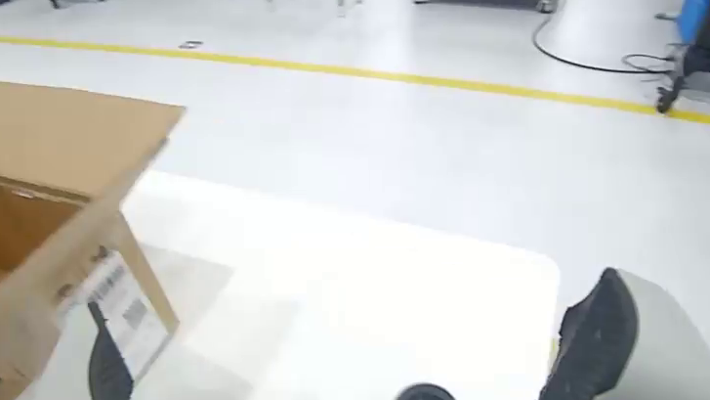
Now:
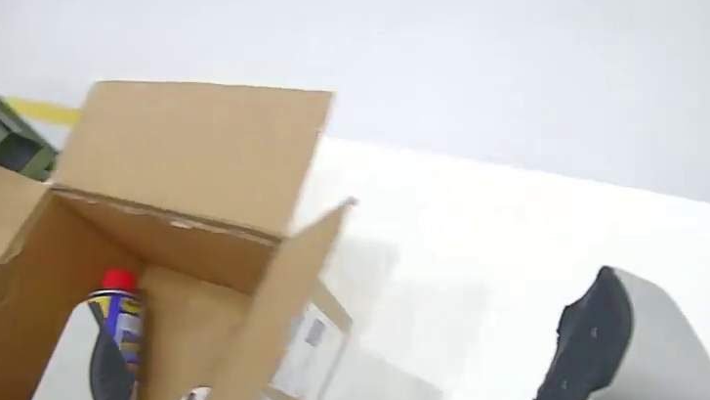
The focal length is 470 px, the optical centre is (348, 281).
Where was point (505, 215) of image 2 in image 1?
[326, 243]
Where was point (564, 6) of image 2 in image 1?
[413, 150]
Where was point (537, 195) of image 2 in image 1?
[353, 231]
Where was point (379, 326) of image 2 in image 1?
[206, 322]
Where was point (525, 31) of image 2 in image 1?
[381, 164]
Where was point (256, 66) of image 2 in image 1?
hidden
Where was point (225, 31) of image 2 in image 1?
hidden
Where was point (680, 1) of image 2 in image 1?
[499, 157]
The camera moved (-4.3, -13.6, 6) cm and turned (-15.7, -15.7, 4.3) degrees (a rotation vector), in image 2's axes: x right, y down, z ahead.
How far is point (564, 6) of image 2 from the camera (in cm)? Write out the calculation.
Match in image 1: (413, 150)
Lens distortion: too large to triangulate
Estimated depth ≈ 151.5 cm
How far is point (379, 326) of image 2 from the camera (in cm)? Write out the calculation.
Match in image 1: (206, 322)
Lens distortion: small
With the camera's turn undone = (206, 322) rotated by (15.7, 15.7, -4.3) degrees = (337, 198)
Parallax in y = 198 - 326 = -128 px
Pixels from centre = 198 - 281 = -83 px
Depth = (focal length × move down - pixels from centre × move ahead) / parallax = (470 × (-13.6) - (-83) × 6) / (-128) = (-6392 - (-498)) / (-128) = -5894 / (-128) = 46.0 cm
